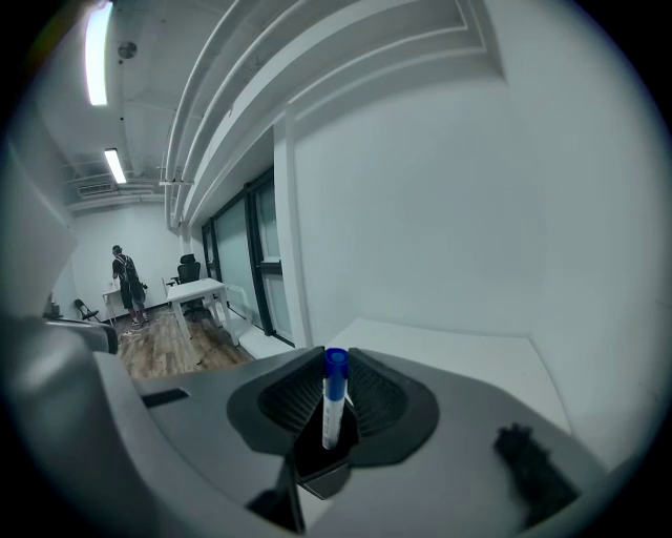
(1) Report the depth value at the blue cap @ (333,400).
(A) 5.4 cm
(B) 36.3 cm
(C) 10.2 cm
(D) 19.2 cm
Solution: (C)
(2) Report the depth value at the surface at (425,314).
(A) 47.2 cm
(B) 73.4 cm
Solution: (A)
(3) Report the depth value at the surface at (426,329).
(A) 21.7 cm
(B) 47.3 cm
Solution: (B)
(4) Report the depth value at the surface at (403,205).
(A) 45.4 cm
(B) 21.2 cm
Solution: (A)
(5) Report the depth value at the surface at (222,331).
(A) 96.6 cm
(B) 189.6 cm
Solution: (B)
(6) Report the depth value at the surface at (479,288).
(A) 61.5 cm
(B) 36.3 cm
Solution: (B)
